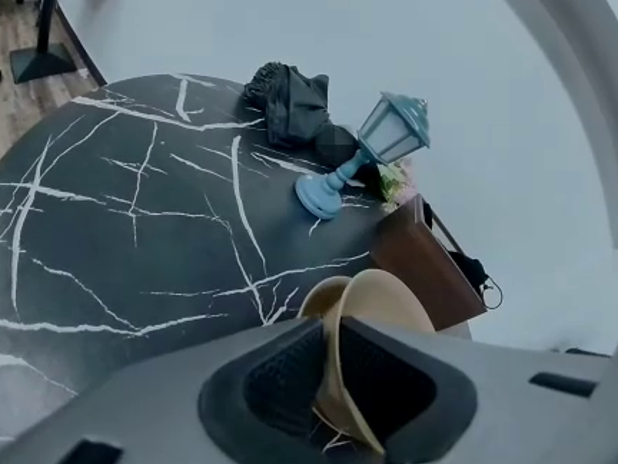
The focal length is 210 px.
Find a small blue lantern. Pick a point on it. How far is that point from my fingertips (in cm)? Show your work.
Where the fingertips would meet: pixel (342, 312), depth ≈ 11.0 cm
Small blue lantern: pixel (394, 131), depth ≈ 21.3 cm
Forward = object depth - fingertip depth = 21.3 - 11.0 = 10.3 cm
Right of the fingertips ≈ 6.2 cm
Down from the fingertips ≈ -14.0 cm
Distance = √(forward² + right² + down²) = √(10.3² + 6.2² + (-14.0)²) = 18.5 cm
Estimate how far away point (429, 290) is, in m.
0.305
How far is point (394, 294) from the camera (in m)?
0.166
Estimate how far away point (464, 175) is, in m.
0.562
